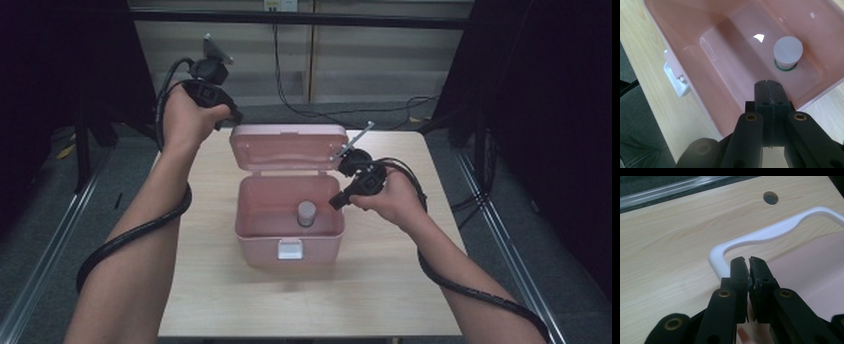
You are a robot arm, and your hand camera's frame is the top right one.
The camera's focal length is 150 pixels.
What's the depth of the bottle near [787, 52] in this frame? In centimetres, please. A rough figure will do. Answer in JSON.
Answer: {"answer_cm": 21}
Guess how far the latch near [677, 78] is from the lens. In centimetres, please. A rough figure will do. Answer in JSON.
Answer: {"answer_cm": 15}
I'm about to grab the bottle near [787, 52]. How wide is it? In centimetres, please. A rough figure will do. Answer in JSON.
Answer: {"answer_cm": 4}
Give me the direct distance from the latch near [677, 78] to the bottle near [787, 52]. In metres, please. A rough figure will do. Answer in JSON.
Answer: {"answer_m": 0.14}
